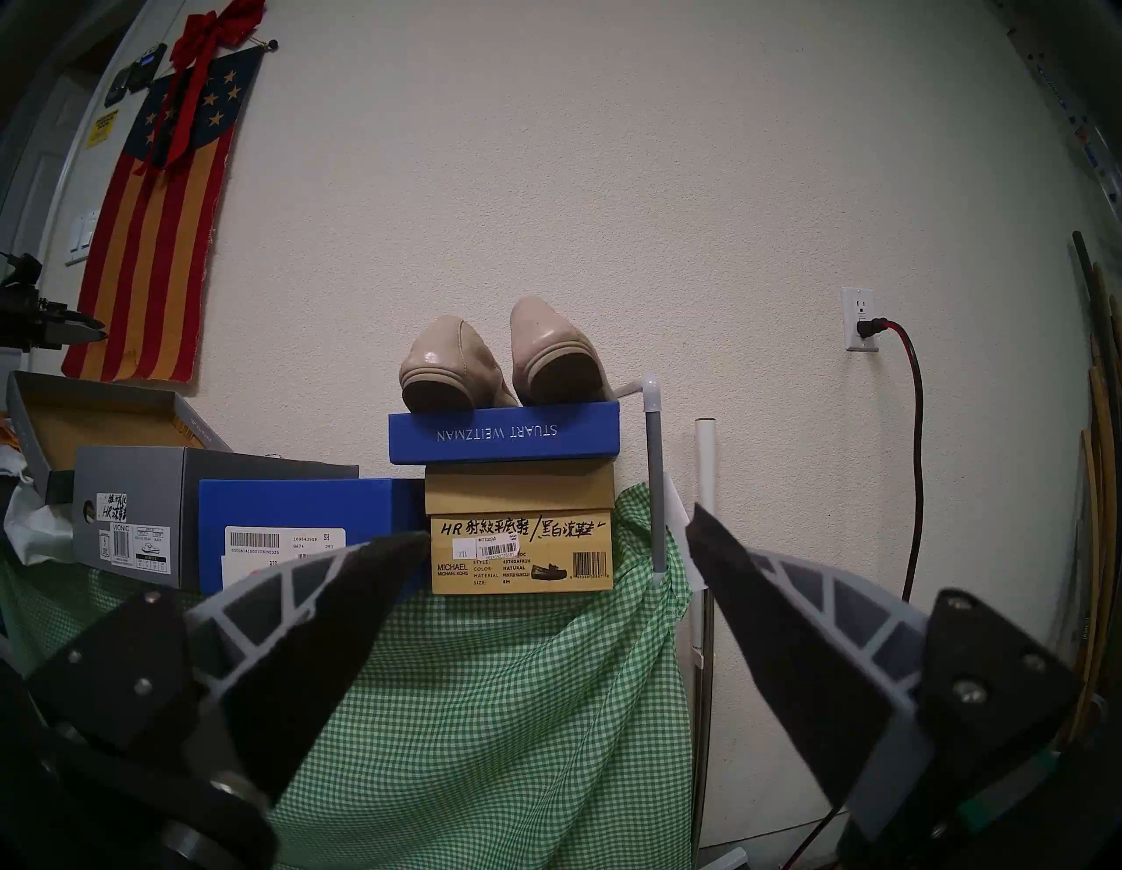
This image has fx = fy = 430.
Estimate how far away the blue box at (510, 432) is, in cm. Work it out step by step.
Actual span: about 16.6 cm
Opposite edges: (388, 437), (619, 429)
Apparent span = sqrt((619 - 388)^2 + (437 - 429)^2) = 231 px
Depth = focal length * actual span / apparent span = 430 * 16.6 / 231 = 30.9 cm
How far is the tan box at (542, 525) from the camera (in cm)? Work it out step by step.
Actual span: about 13.9 cm
Opposite edges: (430, 529), (610, 524)
Apparent span = sqrt((610 - 430)^2 + (529 - 524)^2) = 180 px
Depth = focal length * actual span / apparent span = 430 * 13.9 / 180 = 33.2 cm
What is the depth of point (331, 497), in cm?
28.5
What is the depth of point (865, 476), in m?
0.67
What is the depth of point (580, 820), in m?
0.31
